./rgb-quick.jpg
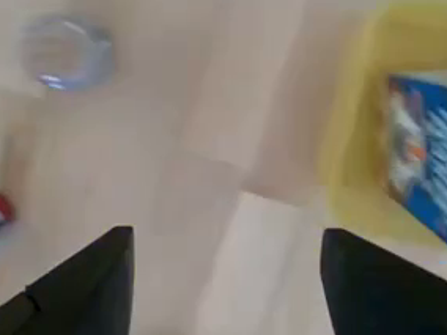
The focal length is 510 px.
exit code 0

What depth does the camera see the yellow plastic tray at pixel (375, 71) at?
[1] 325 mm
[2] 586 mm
1
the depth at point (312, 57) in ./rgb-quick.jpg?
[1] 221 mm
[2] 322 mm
2
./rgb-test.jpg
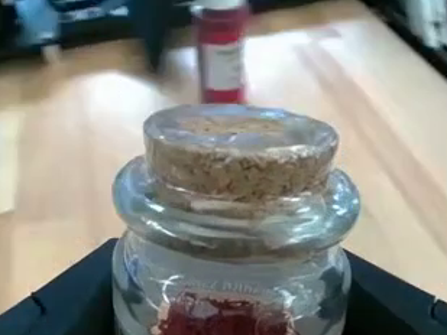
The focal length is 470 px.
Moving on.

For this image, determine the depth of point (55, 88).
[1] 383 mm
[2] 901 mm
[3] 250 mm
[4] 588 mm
1
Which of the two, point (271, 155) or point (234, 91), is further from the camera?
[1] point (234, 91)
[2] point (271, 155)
1
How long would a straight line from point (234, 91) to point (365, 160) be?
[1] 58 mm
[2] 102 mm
2
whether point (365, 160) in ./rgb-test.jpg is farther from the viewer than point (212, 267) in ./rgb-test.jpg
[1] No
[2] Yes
2
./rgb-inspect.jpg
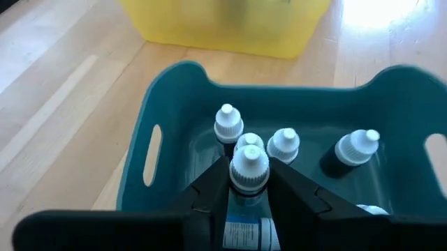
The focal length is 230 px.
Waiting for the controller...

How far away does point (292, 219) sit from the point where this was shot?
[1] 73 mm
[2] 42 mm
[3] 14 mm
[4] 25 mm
1
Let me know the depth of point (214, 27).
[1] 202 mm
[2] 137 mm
1
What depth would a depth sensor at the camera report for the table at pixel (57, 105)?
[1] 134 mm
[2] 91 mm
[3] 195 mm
3
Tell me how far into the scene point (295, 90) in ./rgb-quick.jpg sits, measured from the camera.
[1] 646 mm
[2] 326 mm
2
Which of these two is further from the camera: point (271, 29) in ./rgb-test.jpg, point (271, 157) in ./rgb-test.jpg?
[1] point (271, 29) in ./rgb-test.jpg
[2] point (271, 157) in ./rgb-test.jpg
1
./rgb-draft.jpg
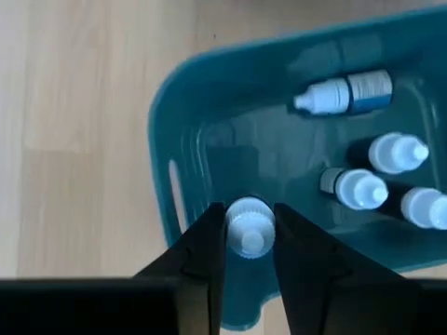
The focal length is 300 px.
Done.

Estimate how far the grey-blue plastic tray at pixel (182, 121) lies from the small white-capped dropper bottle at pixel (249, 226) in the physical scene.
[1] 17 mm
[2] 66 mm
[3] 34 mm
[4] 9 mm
2
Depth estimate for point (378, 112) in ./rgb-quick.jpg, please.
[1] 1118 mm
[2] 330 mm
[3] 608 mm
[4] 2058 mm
2
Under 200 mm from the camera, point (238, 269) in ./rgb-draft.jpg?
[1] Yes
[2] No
1
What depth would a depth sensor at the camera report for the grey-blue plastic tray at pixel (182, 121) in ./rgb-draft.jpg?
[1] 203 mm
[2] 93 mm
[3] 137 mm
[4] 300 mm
3
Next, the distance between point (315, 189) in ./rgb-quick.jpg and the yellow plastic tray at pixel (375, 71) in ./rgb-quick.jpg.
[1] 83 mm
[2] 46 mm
1
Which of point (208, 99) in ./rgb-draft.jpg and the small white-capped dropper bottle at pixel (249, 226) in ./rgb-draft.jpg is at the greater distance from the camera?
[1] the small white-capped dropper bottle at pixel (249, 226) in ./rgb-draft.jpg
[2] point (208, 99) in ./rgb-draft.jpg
2
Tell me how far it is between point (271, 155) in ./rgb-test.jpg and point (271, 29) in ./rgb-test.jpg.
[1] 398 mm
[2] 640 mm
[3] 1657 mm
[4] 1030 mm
1
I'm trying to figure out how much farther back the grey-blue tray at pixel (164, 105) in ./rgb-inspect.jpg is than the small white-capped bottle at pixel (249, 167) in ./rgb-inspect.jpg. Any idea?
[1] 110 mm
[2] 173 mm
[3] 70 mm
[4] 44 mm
4
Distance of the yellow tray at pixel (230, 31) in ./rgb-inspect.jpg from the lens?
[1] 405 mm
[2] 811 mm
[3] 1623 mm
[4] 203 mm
4
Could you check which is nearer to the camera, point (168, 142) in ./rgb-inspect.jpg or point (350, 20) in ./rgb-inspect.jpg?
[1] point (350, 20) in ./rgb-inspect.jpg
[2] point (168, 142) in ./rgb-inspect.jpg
2
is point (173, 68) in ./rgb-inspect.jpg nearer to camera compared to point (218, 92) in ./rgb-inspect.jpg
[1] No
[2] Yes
2
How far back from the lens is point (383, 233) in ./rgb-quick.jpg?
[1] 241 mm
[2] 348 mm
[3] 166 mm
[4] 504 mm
2
